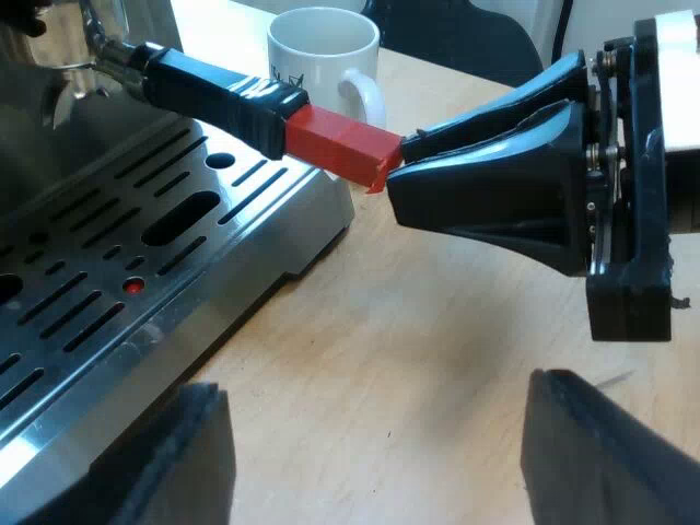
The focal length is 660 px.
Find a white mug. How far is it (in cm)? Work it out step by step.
Pixel: (331, 60)
Opposite edges: (271, 73), (376, 65)
Apparent size = sqrt((376 - 271)^2 + (73 - 65)^2) = 105 px
Actual size ≈ 7.6 cm
Distance from the camera = focal length * actual size / apparent size = 660 * 7.6 / 105 = 47.8 cm
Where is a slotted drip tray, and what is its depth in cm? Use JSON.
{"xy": [98, 257], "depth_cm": 35.2}
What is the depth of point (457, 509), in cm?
32.0
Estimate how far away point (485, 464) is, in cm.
33.9
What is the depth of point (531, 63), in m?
1.09
